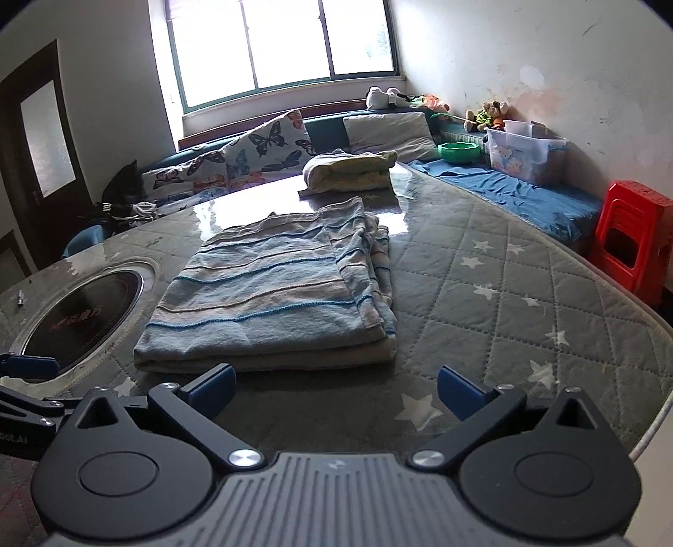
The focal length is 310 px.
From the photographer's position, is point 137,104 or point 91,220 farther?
point 137,104

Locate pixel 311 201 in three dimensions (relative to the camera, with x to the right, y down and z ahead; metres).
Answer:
(-0.041, -0.142, 0.481)

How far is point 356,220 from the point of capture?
290mm

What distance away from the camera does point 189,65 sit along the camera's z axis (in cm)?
201.7

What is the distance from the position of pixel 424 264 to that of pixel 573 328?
0.146m

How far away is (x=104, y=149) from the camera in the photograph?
1.582 meters

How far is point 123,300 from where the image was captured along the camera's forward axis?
32.9 cm

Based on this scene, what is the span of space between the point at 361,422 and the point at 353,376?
34 millimetres

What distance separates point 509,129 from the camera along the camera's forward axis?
1303mm

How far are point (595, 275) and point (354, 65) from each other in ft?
10.013

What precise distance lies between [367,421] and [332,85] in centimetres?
292.3

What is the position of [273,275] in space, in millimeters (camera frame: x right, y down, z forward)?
(-51, -13, 249)

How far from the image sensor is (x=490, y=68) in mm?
1451

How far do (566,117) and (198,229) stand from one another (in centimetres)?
174.8

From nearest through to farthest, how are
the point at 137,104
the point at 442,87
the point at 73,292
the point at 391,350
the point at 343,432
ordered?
the point at 343,432, the point at 391,350, the point at 73,292, the point at 137,104, the point at 442,87

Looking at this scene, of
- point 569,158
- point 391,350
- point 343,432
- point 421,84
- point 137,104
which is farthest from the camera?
point 421,84

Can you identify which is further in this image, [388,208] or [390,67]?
[390,67]

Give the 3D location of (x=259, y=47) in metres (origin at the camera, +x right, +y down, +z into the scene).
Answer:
(-0.694, -2.192, 2.114)

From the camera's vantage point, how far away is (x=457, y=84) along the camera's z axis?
72.28 inches

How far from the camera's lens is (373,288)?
0.220 metres

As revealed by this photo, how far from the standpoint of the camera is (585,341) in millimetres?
169

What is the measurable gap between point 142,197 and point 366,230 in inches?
77.22

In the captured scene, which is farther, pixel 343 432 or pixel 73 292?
pixel 73 292
